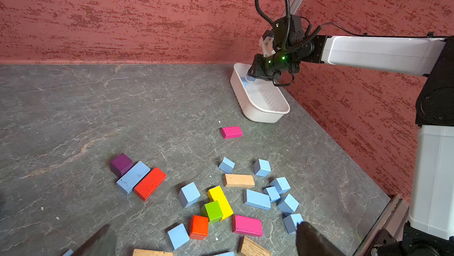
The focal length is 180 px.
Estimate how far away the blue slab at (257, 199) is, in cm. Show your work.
True size ≈ 6.4 cm
Edges: (244, 196), (270, 203)
Apparent size = sqrt((270 - 244)^2 + (203 - 196)^2) = 27 px
Depth = focal length * true size / apparent size = 180 * 6.4 / 27 = 42.7 cm
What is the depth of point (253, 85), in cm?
76.6
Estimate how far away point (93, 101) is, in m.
0.45
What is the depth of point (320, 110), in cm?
78.4
